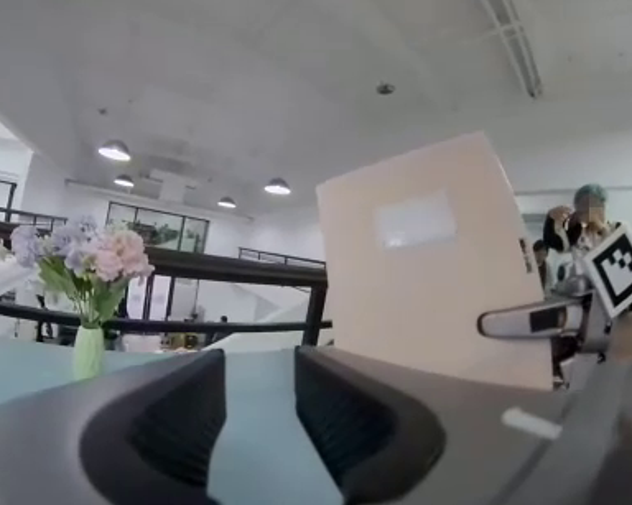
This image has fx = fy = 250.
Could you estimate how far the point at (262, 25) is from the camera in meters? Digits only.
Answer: 2.06
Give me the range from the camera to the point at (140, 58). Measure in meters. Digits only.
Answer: 2.06
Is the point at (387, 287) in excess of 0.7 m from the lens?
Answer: no
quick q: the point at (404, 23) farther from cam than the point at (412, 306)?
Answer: yes
